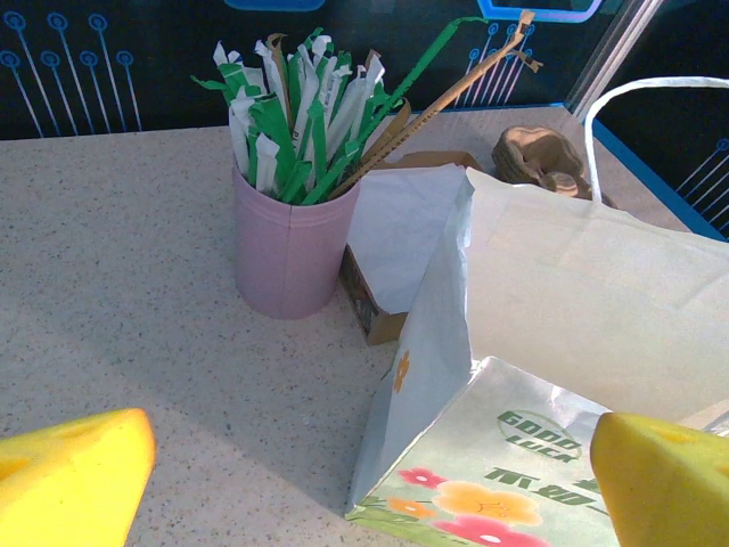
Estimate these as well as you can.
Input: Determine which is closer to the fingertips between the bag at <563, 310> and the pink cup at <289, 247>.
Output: the bag
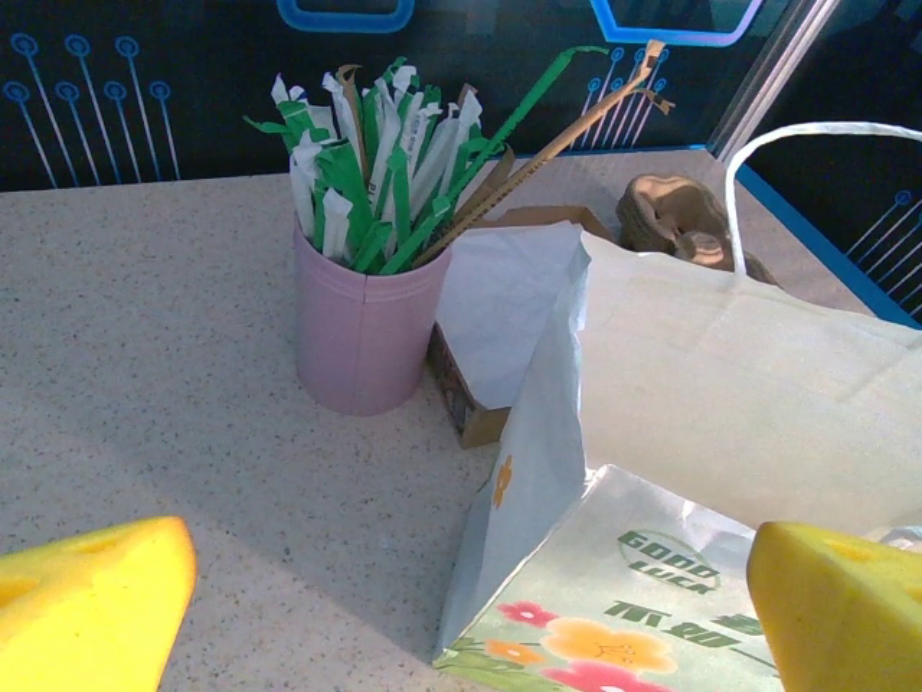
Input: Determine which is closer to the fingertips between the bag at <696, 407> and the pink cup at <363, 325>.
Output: the bag
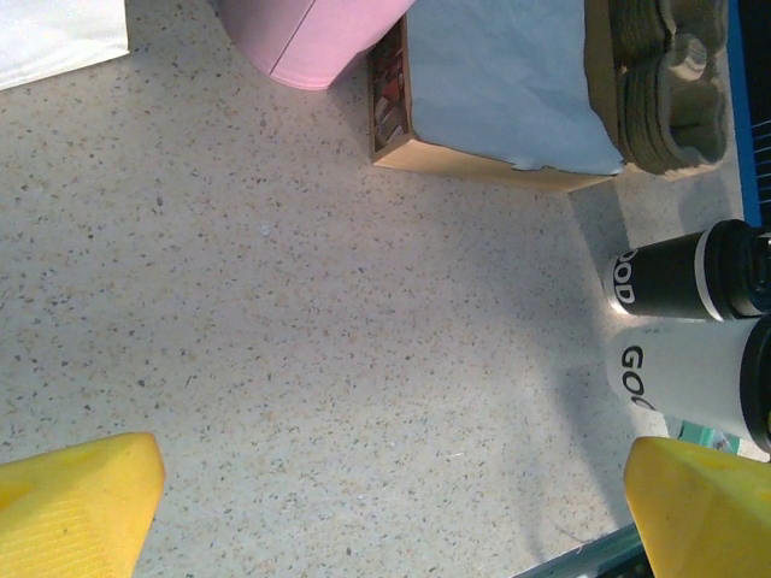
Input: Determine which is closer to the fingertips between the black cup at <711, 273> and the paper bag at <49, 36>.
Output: the paper bag
